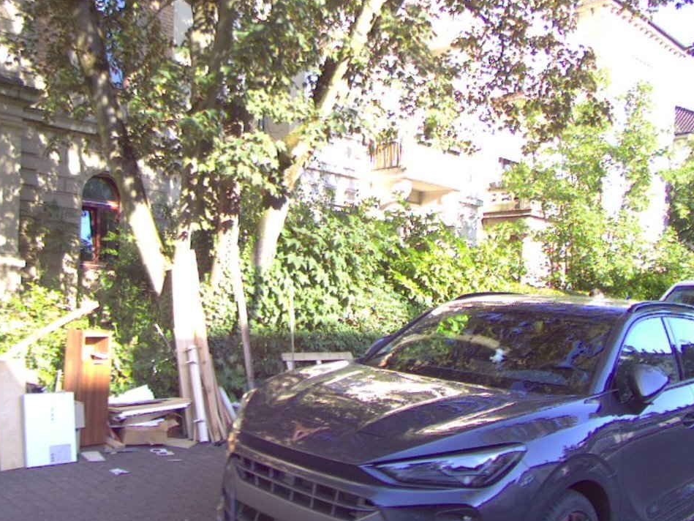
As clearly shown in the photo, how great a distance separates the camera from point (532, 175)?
912 inches

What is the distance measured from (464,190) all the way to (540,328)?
1731 centimetres

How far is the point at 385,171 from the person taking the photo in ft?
62.6

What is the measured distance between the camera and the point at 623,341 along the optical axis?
485 cm

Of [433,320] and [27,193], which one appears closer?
[433,320]

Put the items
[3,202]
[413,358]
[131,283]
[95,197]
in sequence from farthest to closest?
[95,197] > [3,202] > [131,283] > [413,358]

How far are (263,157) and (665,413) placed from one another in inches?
152

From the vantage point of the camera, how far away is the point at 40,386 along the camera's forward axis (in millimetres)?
5762

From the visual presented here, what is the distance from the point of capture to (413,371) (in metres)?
4.03

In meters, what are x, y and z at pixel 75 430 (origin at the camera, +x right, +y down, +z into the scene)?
(-2.32, 1.40, 5.88)

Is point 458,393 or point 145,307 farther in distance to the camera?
point 145,307

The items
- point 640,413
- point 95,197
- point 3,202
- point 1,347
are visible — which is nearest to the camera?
point 640,413

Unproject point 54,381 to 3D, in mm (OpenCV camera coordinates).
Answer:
(-2788, 1103, 6560)

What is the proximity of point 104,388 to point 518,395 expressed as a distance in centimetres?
471

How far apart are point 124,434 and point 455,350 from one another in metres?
3.16

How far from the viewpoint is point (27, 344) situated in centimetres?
649

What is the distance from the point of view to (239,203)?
7.74 meters

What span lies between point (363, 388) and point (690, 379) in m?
2.15

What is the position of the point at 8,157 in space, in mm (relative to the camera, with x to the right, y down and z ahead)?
(-5952, -1779, 12229)

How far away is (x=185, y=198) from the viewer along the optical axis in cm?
727

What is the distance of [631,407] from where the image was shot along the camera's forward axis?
12.9ft

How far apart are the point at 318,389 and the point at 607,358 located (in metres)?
1.51
